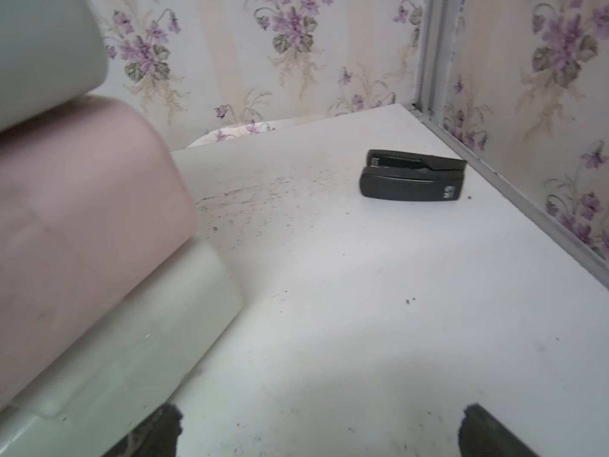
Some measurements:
Determine how far the end effector tips are from the black stapler.
A) 168 cm
B) 47 cm
C) 89 cm
D) 25 cm

D)

